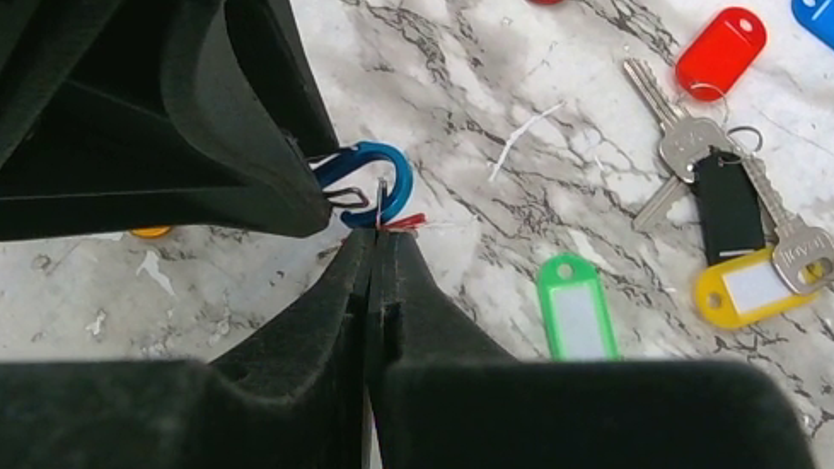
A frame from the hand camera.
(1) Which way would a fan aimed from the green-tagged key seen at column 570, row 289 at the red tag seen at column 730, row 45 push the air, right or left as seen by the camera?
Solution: right
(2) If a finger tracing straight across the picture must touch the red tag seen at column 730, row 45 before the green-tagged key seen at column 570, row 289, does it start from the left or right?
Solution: right
